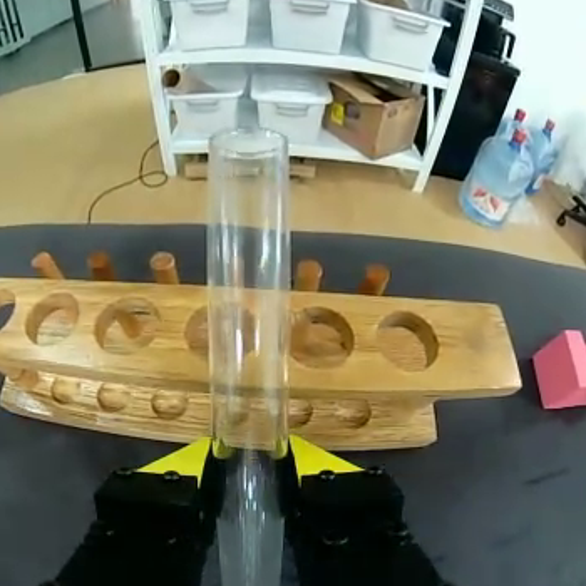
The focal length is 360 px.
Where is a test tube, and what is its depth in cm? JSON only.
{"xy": [248, 257], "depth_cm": 9.3}
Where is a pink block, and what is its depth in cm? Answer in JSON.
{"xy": [561, 364], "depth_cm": 16.4}
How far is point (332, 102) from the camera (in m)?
1.259
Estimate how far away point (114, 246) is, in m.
0.236
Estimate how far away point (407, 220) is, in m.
1.348
